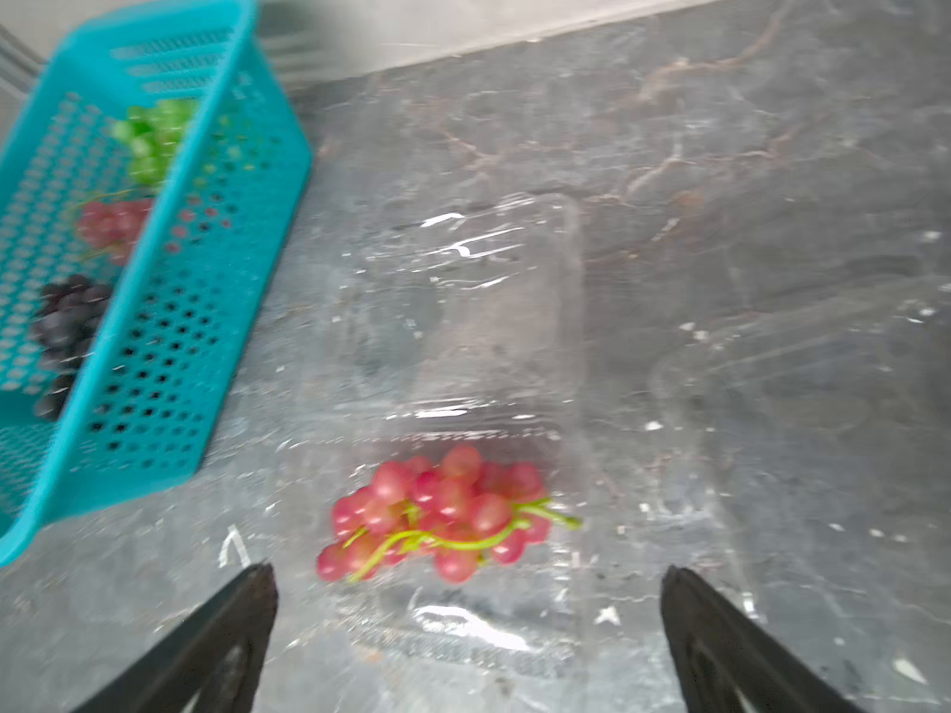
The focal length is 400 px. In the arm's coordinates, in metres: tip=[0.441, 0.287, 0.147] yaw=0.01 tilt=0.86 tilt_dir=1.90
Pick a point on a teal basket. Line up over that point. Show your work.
Teal basket: at (17, 471)
Where the gripper would land: (561, 544)
Error right in the picture ~ -0.357 m
Error up in the picture ~ 0.035 m
Picture right, in the arm's axes = (cos(yaw), sin(yaw)) = (cos(0.01), sin(0.01)) = (1.000, 0.010)
Picture up, in the arm's axes = (-sin(yaw), cos(yaw)) = (-0.010, 1.000)
Move = error right * picture right + error up * picture up = -0.357 * (1.000, 0.010) + 0.035 * (-0.010, 1.000) = (-0.357, 0.031) m
Target = tip + move = (0.441, 0.287) + (-0.357, 0.031) = (0.084, 0.318) m
Length of the move = sqrt((-0.357)**2 + 0.031**2) = 0.358 m
Lined up to begin with (within 0.02 m)? 0.358 >= 0.02, so no
